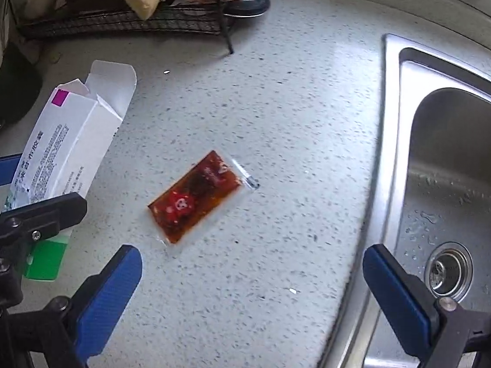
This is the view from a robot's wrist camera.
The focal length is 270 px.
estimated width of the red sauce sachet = 1.3 inches.
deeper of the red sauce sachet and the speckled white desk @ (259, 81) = The speckled white desk.
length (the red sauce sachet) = 2.6 inches.
